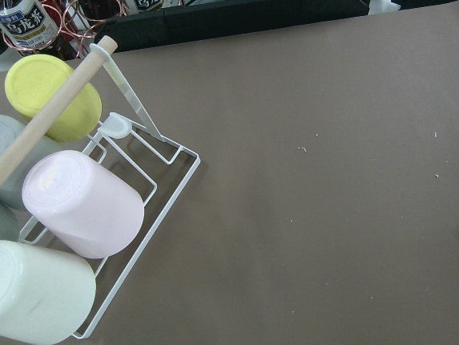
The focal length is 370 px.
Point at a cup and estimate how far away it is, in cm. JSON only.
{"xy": [90, 209], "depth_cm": 28.3}
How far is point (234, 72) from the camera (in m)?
0.506
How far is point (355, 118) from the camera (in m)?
0.474
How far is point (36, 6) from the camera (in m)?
0.484
